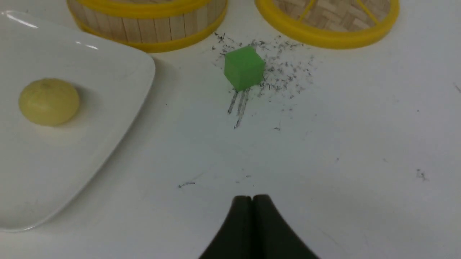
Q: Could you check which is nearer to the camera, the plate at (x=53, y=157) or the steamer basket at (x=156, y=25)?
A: Pretty sure it's the plate.
